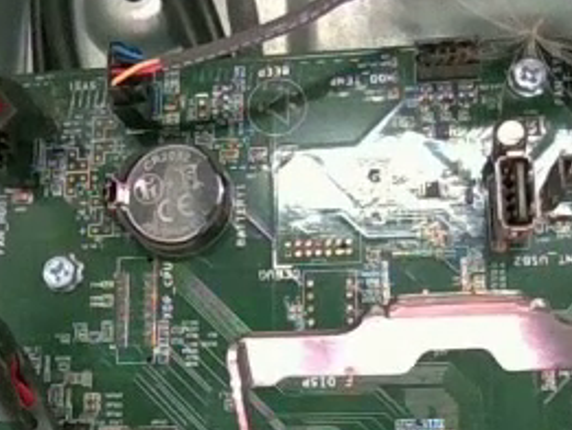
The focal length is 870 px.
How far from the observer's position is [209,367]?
6.59 inches

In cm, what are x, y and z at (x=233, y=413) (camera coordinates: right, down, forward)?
(-1.0, 3.8, 16.5)

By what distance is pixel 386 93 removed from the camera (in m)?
0.177

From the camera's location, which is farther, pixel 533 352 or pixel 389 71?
pixel 389 71

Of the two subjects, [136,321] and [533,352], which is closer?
[533,352]

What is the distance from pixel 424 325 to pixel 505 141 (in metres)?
0.058

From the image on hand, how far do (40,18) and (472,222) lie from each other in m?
0.110

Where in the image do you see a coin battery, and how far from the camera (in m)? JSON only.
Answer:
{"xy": [176, 194], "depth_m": 0.171}

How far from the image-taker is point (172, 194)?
0.171 metres

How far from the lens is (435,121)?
0.175 metres

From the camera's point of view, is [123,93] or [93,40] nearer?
[123,93]

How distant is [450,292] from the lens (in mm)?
166

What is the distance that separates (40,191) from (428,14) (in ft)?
0.300

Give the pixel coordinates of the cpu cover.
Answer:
(316,358)

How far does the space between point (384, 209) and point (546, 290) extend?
35 millimetres

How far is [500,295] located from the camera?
0.163 metres

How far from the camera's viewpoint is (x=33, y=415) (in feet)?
0.480

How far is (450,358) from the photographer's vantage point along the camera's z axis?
0.162 m

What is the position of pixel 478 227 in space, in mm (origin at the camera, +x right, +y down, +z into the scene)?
(37, 3, 168)
